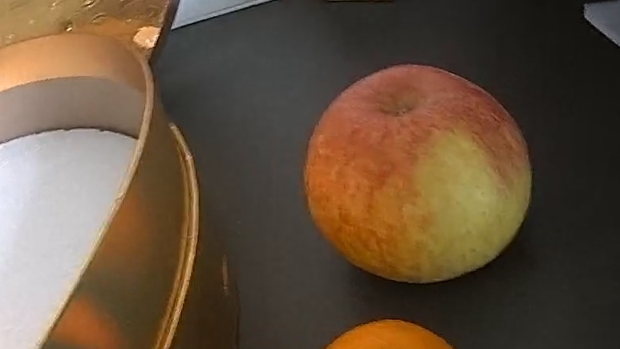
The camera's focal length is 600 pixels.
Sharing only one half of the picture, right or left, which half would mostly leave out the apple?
left
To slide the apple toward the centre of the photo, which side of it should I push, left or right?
right
